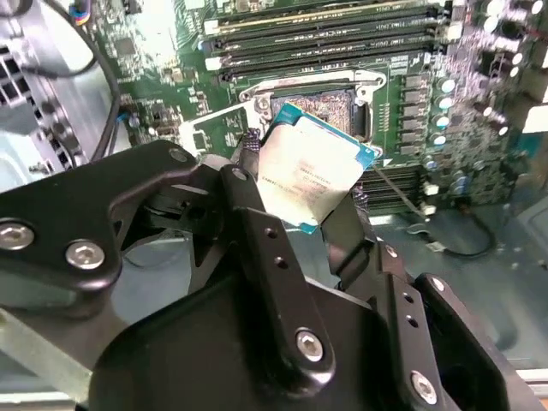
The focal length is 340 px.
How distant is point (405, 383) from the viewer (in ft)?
0.211

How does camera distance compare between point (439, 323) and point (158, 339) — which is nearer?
point (158, 339)

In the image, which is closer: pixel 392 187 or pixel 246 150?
pixel 246 150

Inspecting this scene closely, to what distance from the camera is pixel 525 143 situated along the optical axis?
25.0 centimetres

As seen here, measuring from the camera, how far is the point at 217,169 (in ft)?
0.382

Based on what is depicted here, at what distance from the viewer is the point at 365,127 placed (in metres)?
0.253

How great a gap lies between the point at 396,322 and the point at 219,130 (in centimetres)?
21.0

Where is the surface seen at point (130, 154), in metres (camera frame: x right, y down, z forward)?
(-0.039, -0.013, 0.092)

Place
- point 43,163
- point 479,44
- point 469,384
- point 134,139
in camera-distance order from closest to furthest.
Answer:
point 469,384
point 43,163
point 479,44
point 134,139

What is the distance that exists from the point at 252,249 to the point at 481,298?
0.211 metres

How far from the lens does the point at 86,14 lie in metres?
0.200

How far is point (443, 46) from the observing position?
208 millimetres

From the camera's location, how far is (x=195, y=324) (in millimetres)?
63

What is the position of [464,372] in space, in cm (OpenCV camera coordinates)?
(5.0, 4.4, 8.8)

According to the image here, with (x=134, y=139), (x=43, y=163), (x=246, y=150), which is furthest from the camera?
(x=134, y=139)

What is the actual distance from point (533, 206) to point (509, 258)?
0.040 m

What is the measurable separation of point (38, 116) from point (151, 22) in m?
0.121

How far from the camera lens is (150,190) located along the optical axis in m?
0.089

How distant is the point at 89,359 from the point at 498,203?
0.327 meters

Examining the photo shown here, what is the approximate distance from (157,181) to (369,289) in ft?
0.226

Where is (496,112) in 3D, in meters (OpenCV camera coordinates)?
(0.163, -0.066, 0.245)

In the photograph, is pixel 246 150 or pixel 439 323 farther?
pixel 246 150

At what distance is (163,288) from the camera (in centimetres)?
26.9
